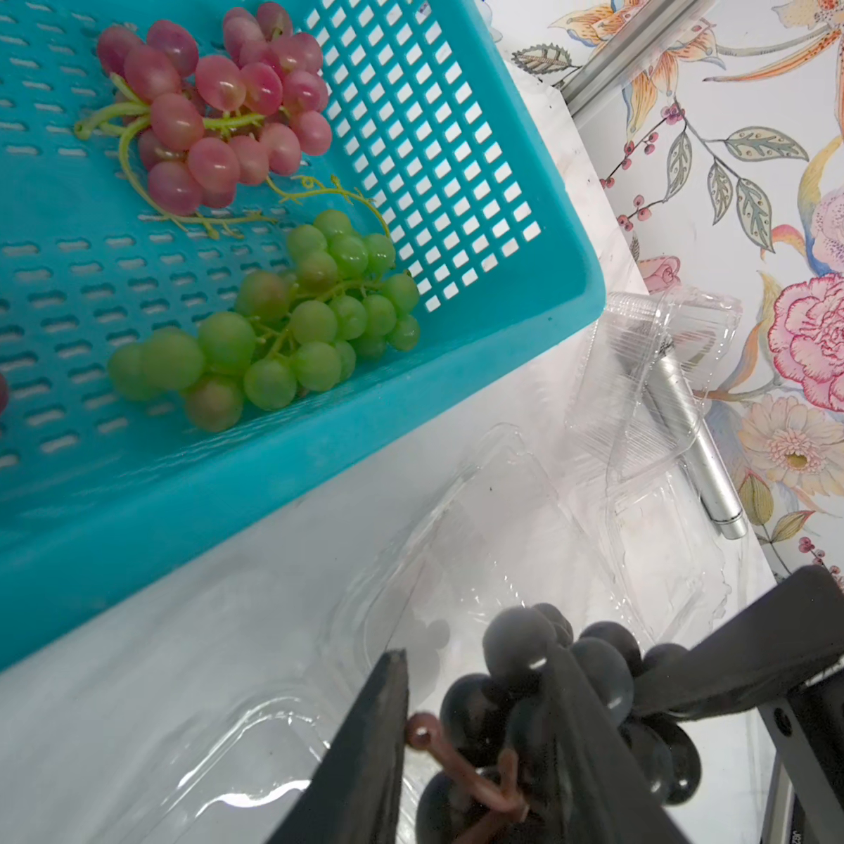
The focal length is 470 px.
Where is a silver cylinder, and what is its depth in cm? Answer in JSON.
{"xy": [694, 454], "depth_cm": 48.0}
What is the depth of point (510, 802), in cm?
8.5
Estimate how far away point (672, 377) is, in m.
0.457
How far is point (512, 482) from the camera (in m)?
0.300
